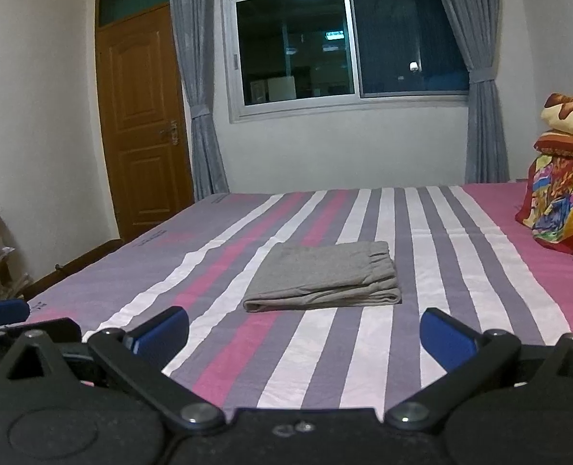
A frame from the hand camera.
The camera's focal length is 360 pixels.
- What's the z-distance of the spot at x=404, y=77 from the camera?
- Roughly 2079 mm.
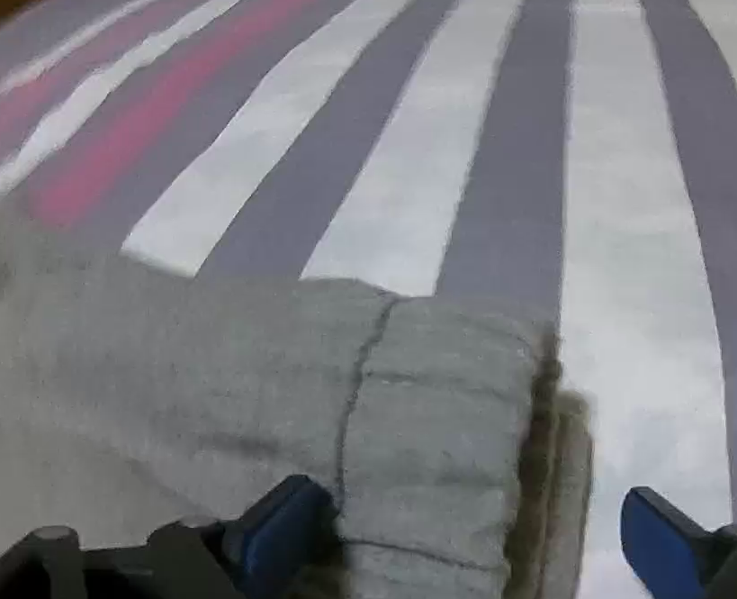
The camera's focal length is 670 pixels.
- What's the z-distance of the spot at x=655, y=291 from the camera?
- Roughly 219 mm.
